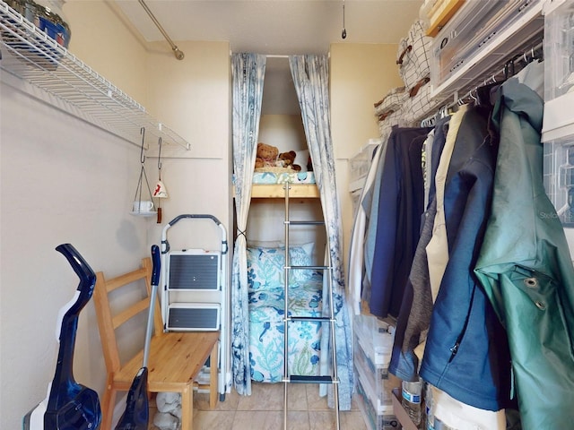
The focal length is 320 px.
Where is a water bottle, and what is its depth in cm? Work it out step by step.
Position in the image: (413, 399)
Endpoints: (411, 382), (417, 426)
Span in the image = √((417 - 411)² + (426 - 382)²) = 44 px
Actual span ≈ 16.1 cm
Distance = focal length × actual span / span in the image = 320 × 16.1 / 44 = 117.1 cm
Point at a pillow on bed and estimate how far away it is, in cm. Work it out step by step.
Position in the image: (274, 265)
Endpoints: (247, 272), (310, 258)
Span in the image = √((310 - 247)² + (272 - 258)²) = 65 px
Actual span ≈ 44.5 cm
Distance = focal length × actual span / span in the image = 320 × 44.5 / 65 = 219.1 cm
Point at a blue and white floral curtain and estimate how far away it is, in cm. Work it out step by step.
Position in the image: (324, 176)
Endpoints: (308, 55), (348, 407)
Span in the image = √((348 - 308)² + (407 - 55)²) = 354 px
Actual span ≈ 205.3 cm
Distance = focal length × actual span / span in the image = 320 × 205.3 / 354 = 185.6 cm
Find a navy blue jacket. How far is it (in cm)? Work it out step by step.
Position in the image: (460, 292)
Endpoints: (468, 109), (468, 402)
Span in the image = 402 - 109 = 293 px
Actual span ≈ 69.2 cm
Distance = focal length × actual span / span in the image = 320 × 69.2 / 293 = 75.6 cm
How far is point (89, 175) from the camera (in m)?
1.335
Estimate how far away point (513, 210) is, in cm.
72.0
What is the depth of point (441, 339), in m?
0.761
